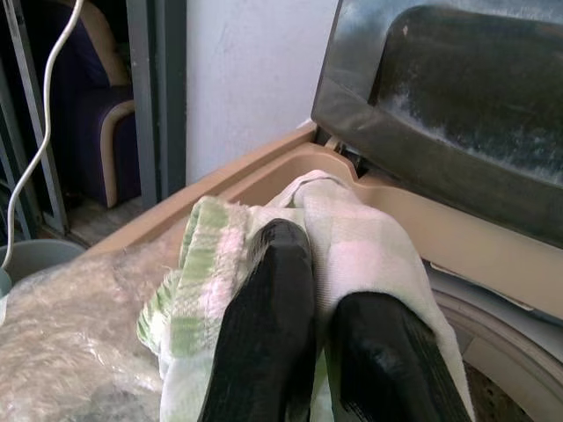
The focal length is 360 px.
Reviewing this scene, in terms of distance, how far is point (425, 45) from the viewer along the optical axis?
1.050 feet

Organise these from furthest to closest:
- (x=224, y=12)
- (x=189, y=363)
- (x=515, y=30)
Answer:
(x=224, y=12), (x=515, y=30), (x=189, y=363)

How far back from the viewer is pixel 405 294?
6.7 cm

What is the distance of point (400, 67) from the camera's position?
0.34m

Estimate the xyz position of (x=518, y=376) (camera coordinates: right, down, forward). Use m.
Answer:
(0.264, 0.193, 0.400)

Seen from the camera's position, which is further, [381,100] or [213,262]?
[381,100]

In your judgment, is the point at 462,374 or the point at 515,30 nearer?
the point at 462,374

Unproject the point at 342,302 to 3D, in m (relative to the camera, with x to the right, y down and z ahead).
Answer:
(0.011, 0.018, 0.067)

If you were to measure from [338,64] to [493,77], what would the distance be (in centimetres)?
14.1

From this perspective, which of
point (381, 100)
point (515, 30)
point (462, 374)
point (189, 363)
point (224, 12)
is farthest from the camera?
point (224, 12)

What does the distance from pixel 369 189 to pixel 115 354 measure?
0.29m

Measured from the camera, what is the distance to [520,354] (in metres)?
0.40

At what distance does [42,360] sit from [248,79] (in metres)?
0.61

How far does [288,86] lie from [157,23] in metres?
0.27

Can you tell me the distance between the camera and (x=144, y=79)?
0.70 m

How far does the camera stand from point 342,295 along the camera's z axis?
68 millimetres

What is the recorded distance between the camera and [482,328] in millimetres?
409

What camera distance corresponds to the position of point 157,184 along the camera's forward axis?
79.6 cm

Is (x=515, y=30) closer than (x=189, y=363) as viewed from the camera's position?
No

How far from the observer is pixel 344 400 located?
0.07 m

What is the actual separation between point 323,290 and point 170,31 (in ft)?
2.34

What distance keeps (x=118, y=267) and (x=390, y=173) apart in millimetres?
295

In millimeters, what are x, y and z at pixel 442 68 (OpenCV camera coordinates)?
(143, -123, 322)
